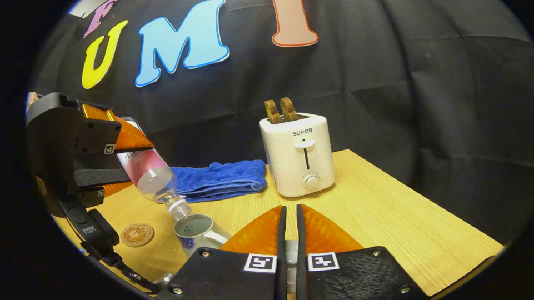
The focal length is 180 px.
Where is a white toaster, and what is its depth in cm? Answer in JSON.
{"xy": [297, 139], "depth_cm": 30.5}
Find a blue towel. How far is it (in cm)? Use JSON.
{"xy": [220, 181], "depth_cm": 38.0}
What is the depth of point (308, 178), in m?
0.314
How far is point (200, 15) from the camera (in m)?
0.423
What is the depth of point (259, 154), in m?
0.546
